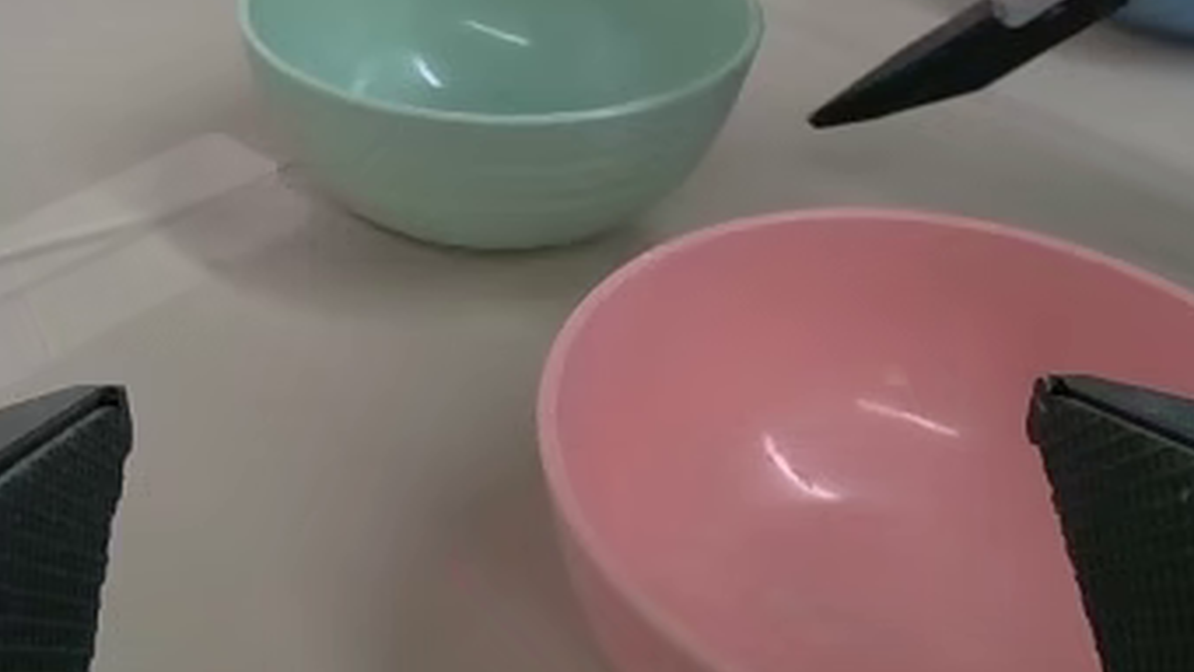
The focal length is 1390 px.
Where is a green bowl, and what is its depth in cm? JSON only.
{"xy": [484, 75], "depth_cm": 43.4}
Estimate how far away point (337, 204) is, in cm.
39.4
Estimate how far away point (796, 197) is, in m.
0.394
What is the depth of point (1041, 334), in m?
0.278
